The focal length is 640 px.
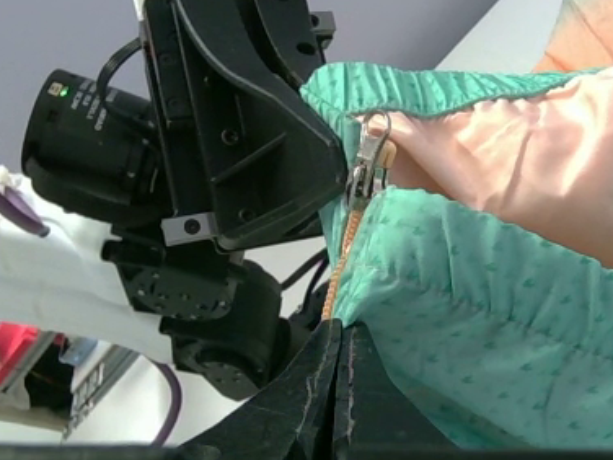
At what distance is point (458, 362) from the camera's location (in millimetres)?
142

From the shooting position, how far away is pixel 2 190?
1.228 ft

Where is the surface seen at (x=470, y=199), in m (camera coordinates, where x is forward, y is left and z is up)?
(0.155, -0.040, 0.007)

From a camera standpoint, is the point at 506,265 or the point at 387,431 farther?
the point at 506,265

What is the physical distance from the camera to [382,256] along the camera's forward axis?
0.14 m

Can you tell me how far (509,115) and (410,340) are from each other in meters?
0.07

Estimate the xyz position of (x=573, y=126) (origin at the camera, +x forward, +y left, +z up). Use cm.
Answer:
(16.2, -6.9, 2.7)

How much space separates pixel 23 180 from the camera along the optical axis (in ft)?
1.26

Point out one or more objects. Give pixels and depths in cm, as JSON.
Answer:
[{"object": "silver zipper slider", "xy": [367, 159], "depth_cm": 16.3}]

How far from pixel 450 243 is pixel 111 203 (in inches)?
8.81

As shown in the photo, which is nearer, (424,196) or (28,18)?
(424,196)

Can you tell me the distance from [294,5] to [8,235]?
231 mm

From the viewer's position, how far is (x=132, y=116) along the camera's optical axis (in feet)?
1.02

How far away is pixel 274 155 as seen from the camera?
20.5cm

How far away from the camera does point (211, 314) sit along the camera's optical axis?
39.4 cm

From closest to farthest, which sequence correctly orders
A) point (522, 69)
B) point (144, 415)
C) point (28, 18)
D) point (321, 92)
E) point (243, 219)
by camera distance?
point (321, 92)
point (243, 219)
point (522, 69)
point (28, 18)
point (144, 415)

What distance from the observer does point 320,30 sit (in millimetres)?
268

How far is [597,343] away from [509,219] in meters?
0.04
